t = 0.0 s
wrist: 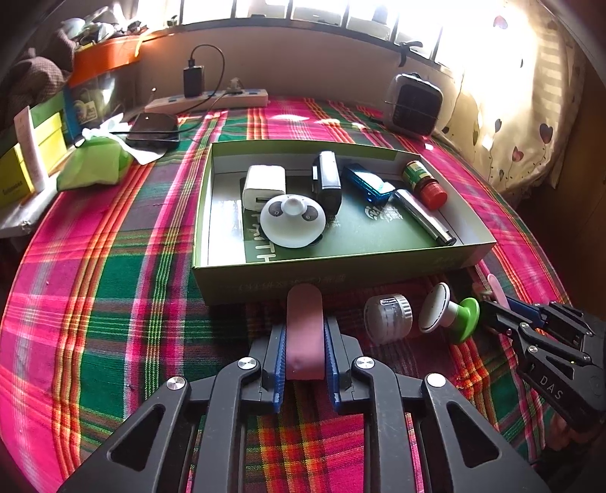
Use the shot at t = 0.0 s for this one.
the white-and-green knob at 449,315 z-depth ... 11.9 cm
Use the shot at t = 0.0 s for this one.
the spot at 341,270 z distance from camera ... 12.6 cm
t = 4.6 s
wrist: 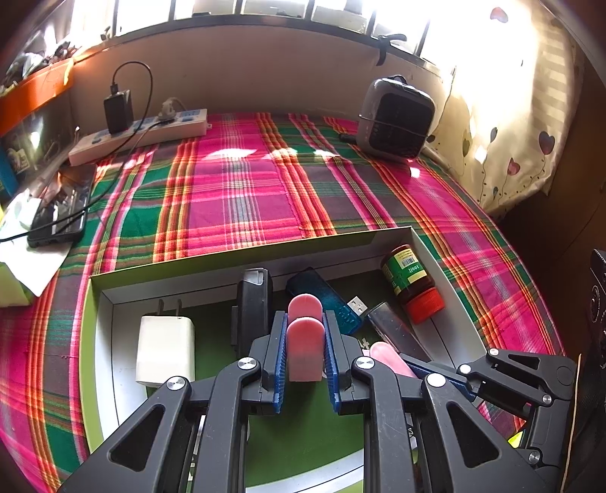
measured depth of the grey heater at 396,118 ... 28.6 cm
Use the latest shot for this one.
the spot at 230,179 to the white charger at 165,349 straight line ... 19.0 cm
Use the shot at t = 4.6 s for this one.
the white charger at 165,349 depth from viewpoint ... 10.2 cm
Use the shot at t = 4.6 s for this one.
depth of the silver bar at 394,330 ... 14.4 cm
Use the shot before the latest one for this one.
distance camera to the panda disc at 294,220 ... 15.5 cm
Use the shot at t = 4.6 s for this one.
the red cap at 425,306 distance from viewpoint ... 14.4 cm
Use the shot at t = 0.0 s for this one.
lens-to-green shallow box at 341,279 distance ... 13.3 cm
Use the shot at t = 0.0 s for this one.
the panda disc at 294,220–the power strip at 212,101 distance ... 38.0 cm
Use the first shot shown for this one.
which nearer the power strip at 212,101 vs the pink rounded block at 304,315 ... The pink rounded block
